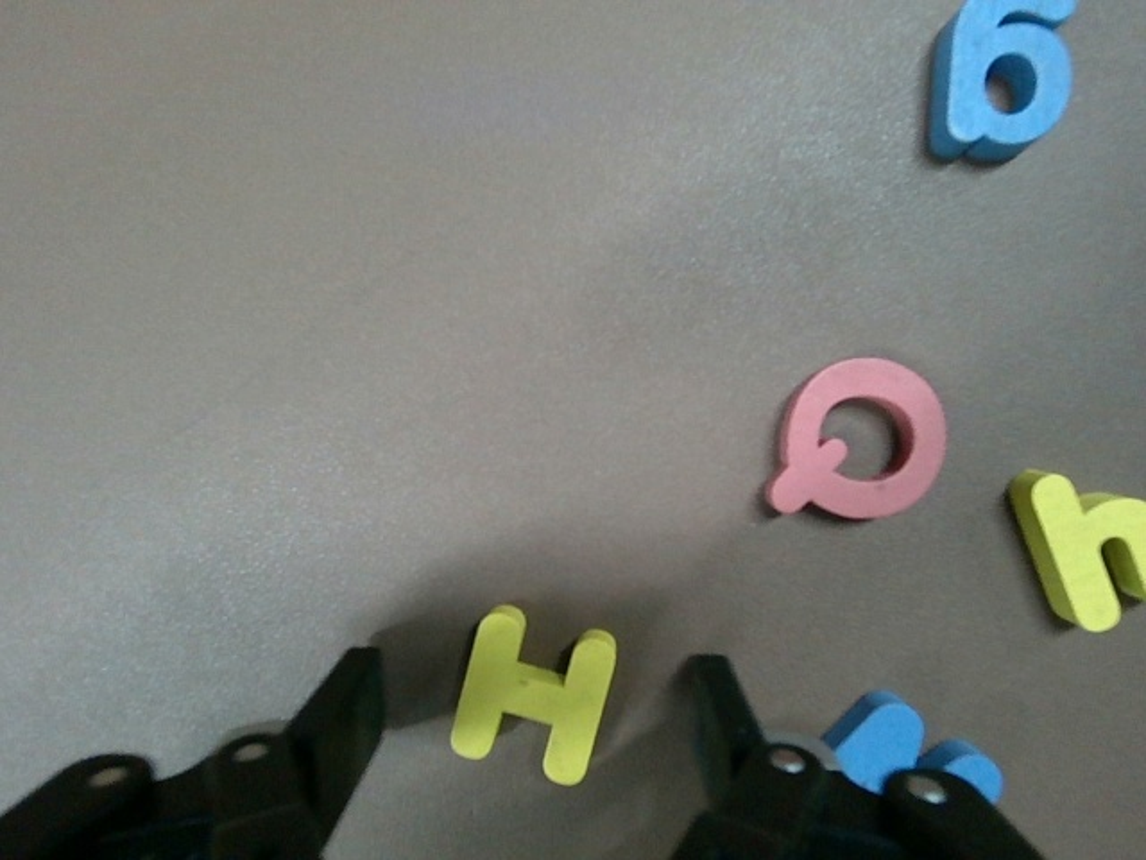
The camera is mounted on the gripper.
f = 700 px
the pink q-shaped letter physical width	3.2 cm
